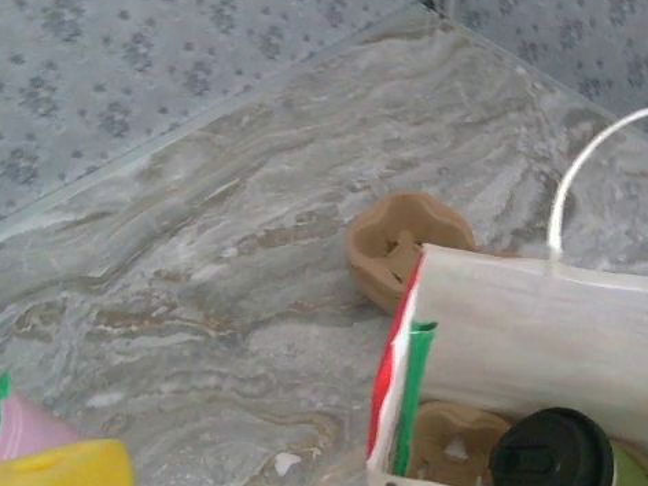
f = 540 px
Is the brown cup carrier at pixel (450, 444) in the direction the gripper goes when it moves right in the camera image?
yes
Does the white paper bag at pixel (604, 337) appear somewhere other than right of the photo's centre?
no
With x set to the brown cup carrier at pixel (450, 444)'s center column, would img[:, x:] contain the takeout coffee at pixel (570, 467)'s center?
yes
To move the takeout coffee at pixel (570, 467) farther from the frame's centre, would a right or left pan of the camera help?
left
